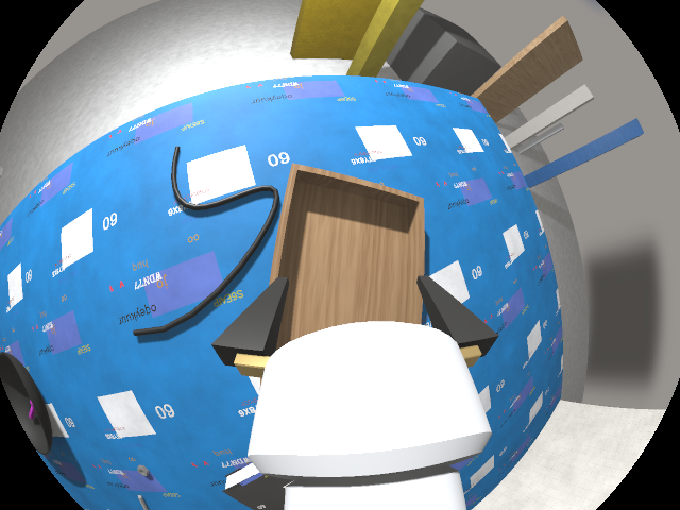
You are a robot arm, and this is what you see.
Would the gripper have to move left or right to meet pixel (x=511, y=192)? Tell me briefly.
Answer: Right, that's it.
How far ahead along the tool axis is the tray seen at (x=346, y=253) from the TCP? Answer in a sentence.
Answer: The tray seen at (x=346, y=253) is 8.0 cm ahead.
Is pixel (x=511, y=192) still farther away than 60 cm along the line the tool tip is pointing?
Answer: No
